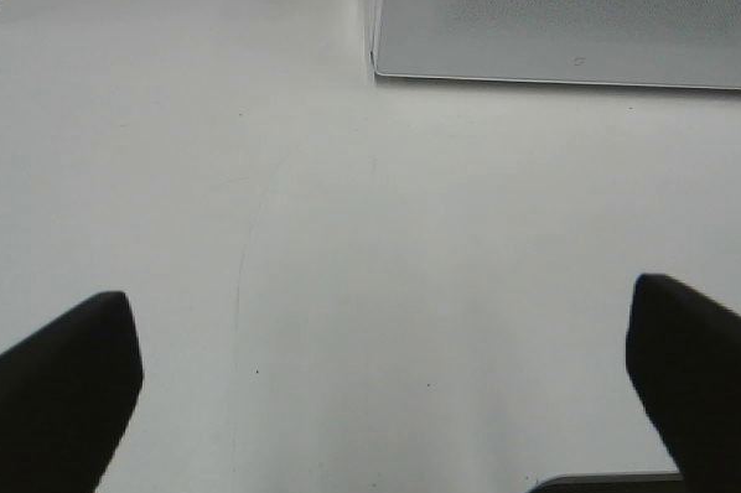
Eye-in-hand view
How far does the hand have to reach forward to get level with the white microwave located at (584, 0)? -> about 16.1 in
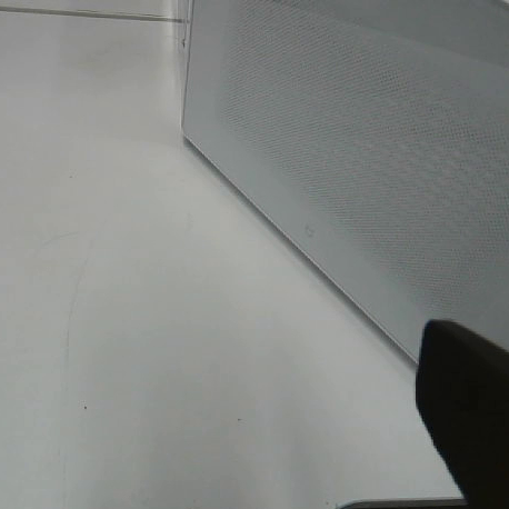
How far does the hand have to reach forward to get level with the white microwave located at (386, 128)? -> about 9.1 in
